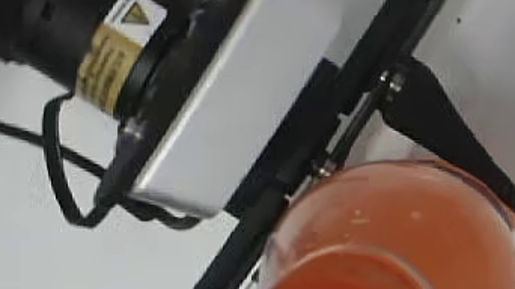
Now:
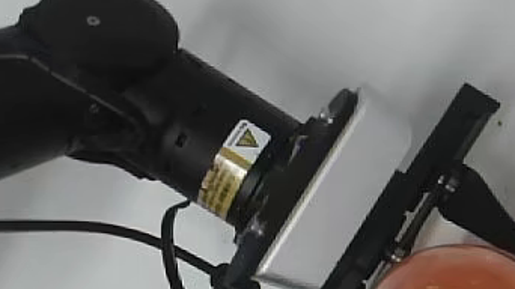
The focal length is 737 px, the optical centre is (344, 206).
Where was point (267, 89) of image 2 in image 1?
out of view
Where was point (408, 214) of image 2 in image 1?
[343, 118]
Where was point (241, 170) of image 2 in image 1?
[129, 55]
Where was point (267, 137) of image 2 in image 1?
[162, 13]
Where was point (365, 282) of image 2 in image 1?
[288, 199]
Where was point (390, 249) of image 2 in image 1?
[318, 161]
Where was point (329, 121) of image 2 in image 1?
out of view
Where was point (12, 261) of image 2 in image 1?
out of view
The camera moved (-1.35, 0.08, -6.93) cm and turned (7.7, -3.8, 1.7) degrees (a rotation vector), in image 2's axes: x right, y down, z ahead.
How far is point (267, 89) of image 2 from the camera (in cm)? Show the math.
In image 1: out of view, so can't triangulate
Depth by eye ≈ 48.9 cm
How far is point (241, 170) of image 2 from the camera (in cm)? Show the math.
In image 1: (129, 55)
Lens distortion: small
Without the rotation = (129, 55) rotated by (-7.7, 3.8, -1.7) degrees = (182, 163)
Disparity in x = 182 − 241 = -59 px
Pixels from centre = 182 − 344 = -162 px
Depth = (focal length × move right − pixels from centre × move ahead) ÷ disparity = (737 × (-1.35) − (-162) × (-6.93)) ÷ (-59) = (-994.95 − 1122.66) ÷ (-59) = -2117.61 ÷ (-59) = 35.9 cm
